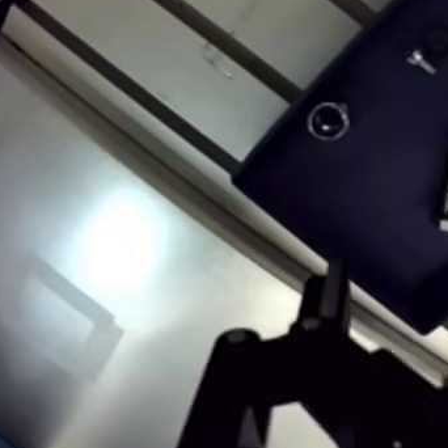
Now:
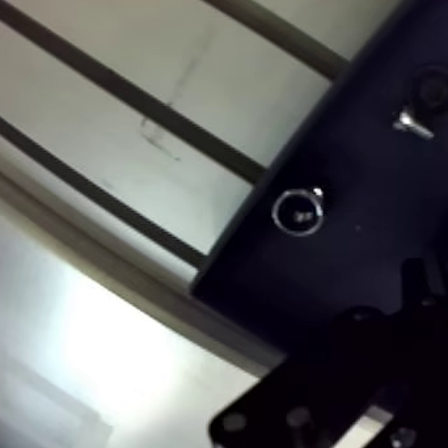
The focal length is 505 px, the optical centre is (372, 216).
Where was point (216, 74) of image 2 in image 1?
[273, 12]
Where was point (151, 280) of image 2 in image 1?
[188, 183]
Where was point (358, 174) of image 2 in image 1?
[375, 98]
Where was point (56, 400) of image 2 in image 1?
[74, 303]
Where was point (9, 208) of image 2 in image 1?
[70, 112]
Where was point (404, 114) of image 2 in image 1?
[415, 53]
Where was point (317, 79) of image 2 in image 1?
[351, 23]
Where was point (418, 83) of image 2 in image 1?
[427, 31]
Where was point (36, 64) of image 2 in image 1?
out of view
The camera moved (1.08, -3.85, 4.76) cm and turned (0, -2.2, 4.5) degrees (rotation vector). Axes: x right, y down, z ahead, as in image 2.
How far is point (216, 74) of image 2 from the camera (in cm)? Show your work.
Same point in image 1: (273, 12)
Lens distortion: too large to triangulate
Depth ≈ 16.4 cm
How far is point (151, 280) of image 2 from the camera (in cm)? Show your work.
Same point in image 1: (188, 183)
Lens distortion: too large to triangulate
Depth ≈ 20.8 cm
